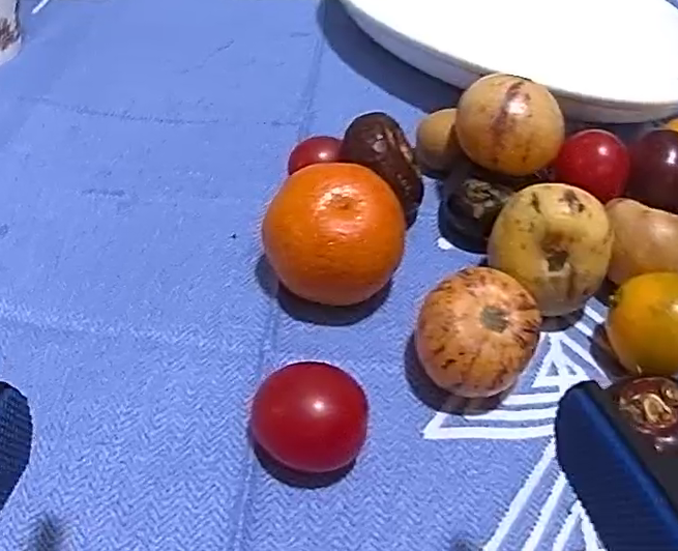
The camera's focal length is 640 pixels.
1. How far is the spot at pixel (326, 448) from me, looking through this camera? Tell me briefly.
161 mm, roughly.
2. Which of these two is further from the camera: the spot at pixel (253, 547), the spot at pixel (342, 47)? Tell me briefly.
The farther one is the spot at pixel (342, 47).
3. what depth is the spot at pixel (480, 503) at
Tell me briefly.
Estimated at 173 mm.
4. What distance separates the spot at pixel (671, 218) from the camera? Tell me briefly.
The spot at pixel (671, 218) sits about 214 mm away.
